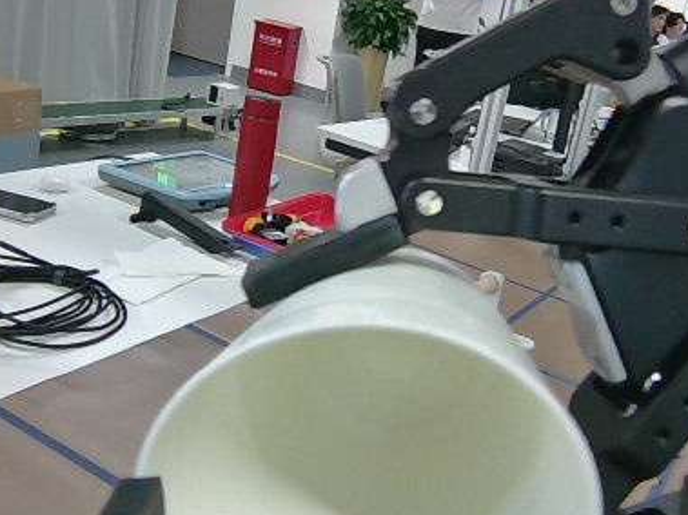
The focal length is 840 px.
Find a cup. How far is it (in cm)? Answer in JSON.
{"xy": [371, 459], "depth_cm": 20.2}
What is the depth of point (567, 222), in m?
0.18
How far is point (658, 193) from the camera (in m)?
0.18
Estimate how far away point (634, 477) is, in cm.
18.6
